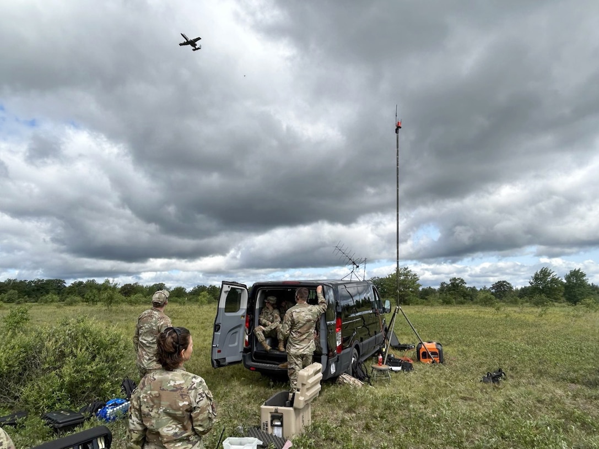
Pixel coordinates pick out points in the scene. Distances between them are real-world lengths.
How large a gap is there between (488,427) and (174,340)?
176 inches

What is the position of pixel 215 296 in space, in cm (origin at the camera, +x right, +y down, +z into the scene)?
(-887, 759, 3884)

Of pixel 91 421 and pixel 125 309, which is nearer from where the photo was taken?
pixel 91 421

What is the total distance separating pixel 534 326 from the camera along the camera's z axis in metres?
17.9

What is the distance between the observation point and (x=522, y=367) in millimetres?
8749

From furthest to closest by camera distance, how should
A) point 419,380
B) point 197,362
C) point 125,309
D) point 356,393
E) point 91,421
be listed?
point 125,309
point 197,362
point 419,380
point 356,393
point 91,421

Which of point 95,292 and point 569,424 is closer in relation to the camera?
point 569,424

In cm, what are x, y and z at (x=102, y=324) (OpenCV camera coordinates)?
(-384, 196, 722)

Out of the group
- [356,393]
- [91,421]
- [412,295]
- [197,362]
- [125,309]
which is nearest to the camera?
[91,421]

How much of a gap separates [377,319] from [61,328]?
6605mm

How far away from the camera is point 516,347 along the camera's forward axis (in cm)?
1128

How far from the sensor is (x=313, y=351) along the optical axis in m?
5.74

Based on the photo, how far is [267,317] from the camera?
7.26 meters

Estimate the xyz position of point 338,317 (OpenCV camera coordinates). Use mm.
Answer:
(670, 1595, 6325)

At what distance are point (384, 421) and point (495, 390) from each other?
3.05m

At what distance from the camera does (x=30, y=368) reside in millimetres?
5797

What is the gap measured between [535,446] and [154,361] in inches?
191

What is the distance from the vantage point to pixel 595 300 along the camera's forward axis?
36749 millimetres

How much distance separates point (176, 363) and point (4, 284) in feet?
258

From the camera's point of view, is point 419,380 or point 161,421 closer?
point 161,421

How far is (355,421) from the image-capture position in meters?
5.14

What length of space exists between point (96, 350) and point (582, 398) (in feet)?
27.7

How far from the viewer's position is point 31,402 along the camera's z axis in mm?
5323
